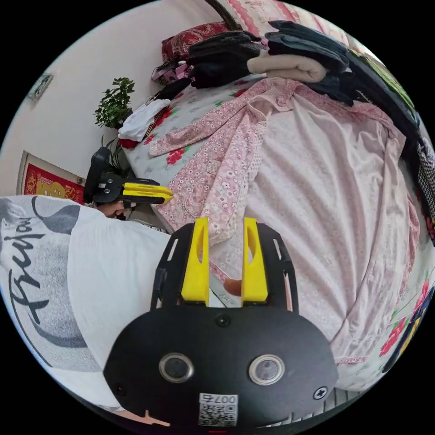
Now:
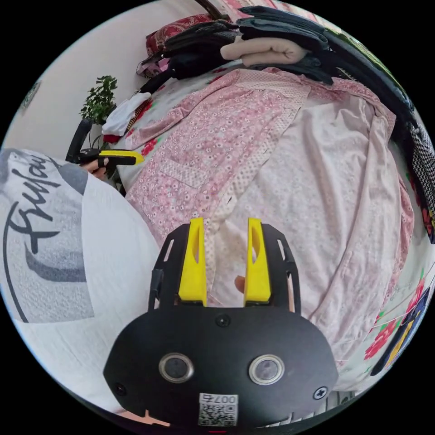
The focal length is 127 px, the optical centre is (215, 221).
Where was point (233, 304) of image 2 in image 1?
hidden
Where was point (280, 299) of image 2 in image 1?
on the gripper
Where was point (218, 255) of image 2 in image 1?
hidden
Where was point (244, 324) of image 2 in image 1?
on the gripper
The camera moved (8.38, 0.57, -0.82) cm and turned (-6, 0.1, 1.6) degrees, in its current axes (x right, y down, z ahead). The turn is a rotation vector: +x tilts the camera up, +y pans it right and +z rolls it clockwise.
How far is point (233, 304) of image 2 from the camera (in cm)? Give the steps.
In image 1: hidden, so can't triangulate
Depth ~ 17.6 cm
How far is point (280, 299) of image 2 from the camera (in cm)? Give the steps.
In image 1: it moves with the camera, so can't triangulate
Depth ~ 5.4 cm
